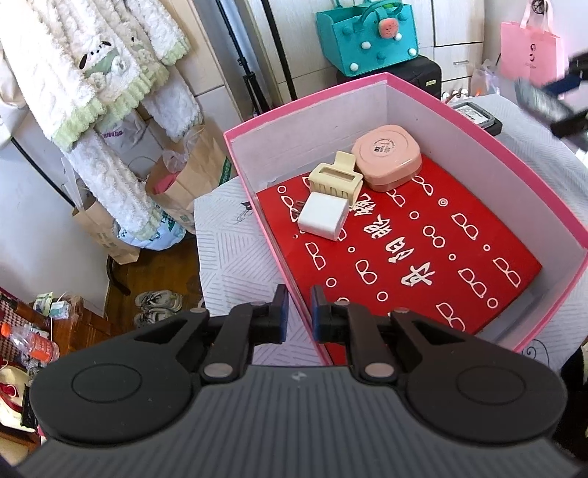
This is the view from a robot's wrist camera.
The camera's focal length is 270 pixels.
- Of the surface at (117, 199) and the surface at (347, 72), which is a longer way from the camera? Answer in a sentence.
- The farther one is the surface at (347, 72).
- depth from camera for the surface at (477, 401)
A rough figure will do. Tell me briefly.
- Close to 4 centimeters.
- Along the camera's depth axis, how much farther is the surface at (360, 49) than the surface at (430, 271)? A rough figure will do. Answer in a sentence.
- My estimate is 46 centimeters.
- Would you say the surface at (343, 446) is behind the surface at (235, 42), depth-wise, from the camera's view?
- No.
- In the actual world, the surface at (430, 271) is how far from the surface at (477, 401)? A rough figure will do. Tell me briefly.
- 20 centimeters or so.
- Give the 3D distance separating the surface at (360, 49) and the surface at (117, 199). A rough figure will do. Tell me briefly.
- Approximately 79 centimeters.
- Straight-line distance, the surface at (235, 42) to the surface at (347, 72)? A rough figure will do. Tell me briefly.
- 54 centimeters or so.
